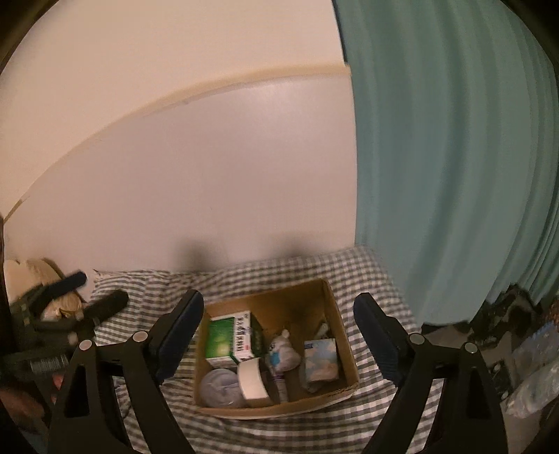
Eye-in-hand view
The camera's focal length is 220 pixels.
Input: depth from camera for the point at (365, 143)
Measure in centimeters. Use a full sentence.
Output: Relative to the camera, the point at (365, 143) sits at a depth of 39.4 centimeters.
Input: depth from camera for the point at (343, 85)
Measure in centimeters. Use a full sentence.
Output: Relative to the camera, the point at (343, 85) sits at a depth of 31.8 centimeters.
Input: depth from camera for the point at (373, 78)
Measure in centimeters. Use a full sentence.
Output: Relative to the camera, the point at (373, 78) sits at a depth of 32.7 centimeters.
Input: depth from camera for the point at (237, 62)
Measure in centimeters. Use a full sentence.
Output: Relative to the camera, the point at (237, 62) sits at a depth of 29.5 centimeters.
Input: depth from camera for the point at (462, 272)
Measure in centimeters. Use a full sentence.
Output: Relative to the camera, the point at (462, 272) sits at a depth of 63.7 centimeters.
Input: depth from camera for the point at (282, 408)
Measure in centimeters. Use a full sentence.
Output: Relative to the camera, the point at (282, 408) sits at a depth of 19.0 centimeters.
